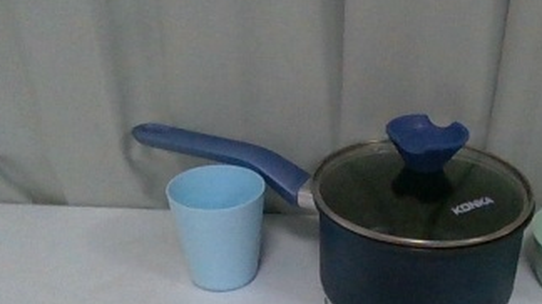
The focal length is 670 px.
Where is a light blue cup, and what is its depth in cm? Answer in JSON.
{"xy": [214, 251], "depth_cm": 52.3}
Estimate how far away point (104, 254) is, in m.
0.593
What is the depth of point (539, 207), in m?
0.631
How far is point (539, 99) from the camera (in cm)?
55.8
